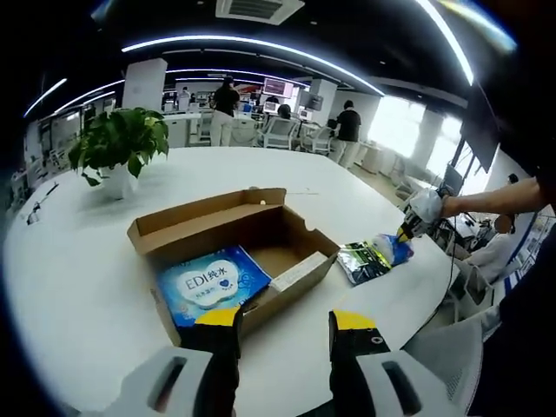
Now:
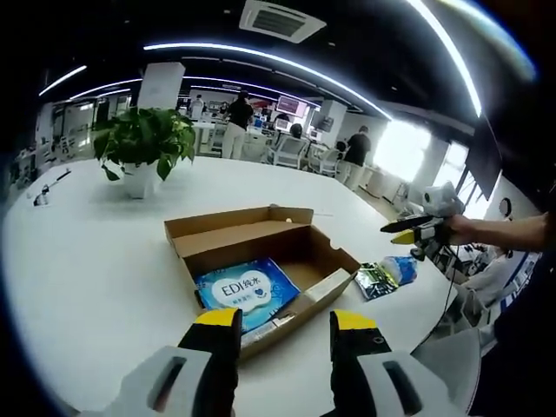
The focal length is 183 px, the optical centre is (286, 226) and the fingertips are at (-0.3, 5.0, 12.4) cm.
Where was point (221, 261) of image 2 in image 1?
[185, 254]
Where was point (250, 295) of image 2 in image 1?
[215, 287]
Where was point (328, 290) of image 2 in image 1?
[299, 277]
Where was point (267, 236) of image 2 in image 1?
[231, 222]
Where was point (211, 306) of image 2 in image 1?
[174, 301]
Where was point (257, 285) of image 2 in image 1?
[223, 276]
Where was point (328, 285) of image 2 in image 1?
[300, 271]
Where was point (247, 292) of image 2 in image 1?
[211, 284]
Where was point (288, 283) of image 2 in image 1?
[259, 271]
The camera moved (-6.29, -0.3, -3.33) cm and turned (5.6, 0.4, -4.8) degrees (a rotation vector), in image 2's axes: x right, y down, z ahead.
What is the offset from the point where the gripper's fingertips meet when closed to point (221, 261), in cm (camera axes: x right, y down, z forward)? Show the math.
In image 1: (185, 254)
Lens distortion: too large to triangulate
Depth by eye: about 29.2 cm
Right of the camera: about -11.1 cm
Down from the camera: about 6.0 cm
Offset = (right, down, depth) - fingertips = (-11.1, 6.0, 29.2) - (-0.3, 5.0, 12.4) = (-10.8, 1.0, 16.8) cm
Is that point where the fingertips would close? no
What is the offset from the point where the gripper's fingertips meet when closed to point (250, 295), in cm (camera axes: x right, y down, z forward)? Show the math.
In image 1: (215, 287)
Lens distortion: too large to triangulate
Depth by eye: about 28.3 cm
Right of the camera: about -5.9 cm
Down from the camera: about 11.4 cm
Offset = (right, down, depth) - fingertips = (-5.9, 11.4, 28.3) - (-0.3, 5.0, 12.4) = (-5.6, 6.4, 15.9) cm
Is that point where the fingertips would close? no
